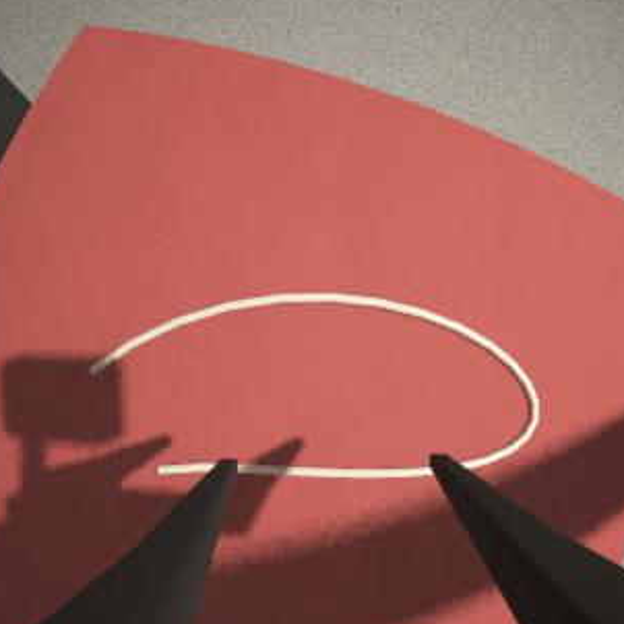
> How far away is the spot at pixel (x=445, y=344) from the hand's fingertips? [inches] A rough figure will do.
approx 6 inches
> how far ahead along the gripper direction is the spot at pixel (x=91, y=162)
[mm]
The spot at pixel (x=91, y=162) is 152 millimeters ahead.
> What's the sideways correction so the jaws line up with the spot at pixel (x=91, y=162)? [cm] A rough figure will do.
I'd say 16 centimeters to the left.
